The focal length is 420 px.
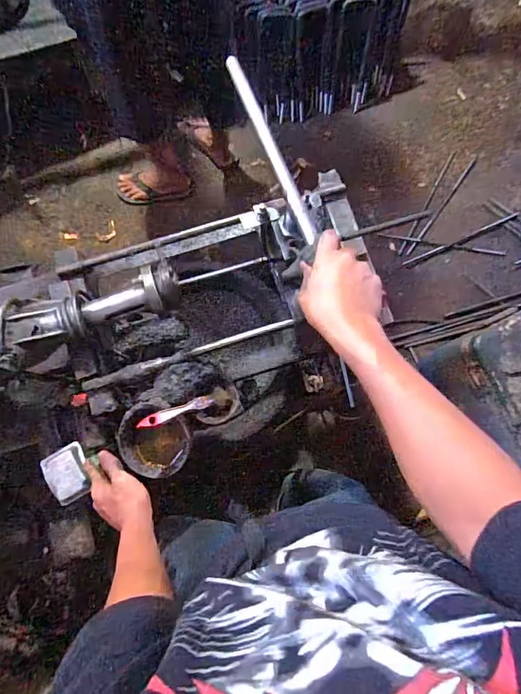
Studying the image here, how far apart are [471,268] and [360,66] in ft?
2.58

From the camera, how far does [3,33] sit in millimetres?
1165

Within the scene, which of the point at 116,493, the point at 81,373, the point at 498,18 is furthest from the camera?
the point at 498,18

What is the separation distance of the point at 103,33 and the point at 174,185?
1.505ft

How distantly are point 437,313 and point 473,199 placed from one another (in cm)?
43.5

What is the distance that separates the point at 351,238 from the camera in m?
0.71

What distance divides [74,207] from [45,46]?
1.483ft

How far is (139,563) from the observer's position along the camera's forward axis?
0.51 metres

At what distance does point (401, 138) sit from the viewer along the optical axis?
59.38 inches

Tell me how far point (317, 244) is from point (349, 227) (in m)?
0.27

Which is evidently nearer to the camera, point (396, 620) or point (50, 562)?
point (396, 620)

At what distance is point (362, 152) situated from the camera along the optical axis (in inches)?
61.69

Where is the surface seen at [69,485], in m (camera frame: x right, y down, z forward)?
(-0.318, 0.232, 0.703)

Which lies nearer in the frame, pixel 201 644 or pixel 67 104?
pixel 201 644

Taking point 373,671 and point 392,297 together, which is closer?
point 373,671

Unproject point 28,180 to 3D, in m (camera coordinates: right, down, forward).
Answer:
(-0.772, -0.555, 1.406)

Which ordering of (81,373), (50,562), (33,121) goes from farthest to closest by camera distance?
1. (33,121)
2. (50,562)
3. (81,373)

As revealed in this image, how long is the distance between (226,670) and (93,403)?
499mm

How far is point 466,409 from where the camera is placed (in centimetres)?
114.2

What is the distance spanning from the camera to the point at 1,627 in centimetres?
117.4

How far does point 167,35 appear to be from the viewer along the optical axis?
129.9 centimetres

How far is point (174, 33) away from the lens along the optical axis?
4.249 feet

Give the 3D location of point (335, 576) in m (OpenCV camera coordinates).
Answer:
(0.058, 0.177, 0.326)
